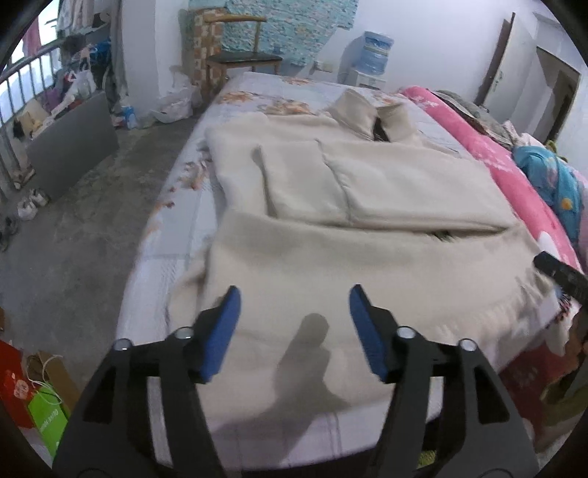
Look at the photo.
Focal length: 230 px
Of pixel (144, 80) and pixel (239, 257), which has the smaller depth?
pixel (239, 257)
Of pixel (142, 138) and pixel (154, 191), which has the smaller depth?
pixel (154, 191)
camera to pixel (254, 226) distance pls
17.3 cm
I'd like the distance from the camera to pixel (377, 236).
19.5 cm
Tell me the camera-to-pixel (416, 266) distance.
18.9 cm
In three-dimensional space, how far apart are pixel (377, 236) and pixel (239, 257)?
12.1 cm
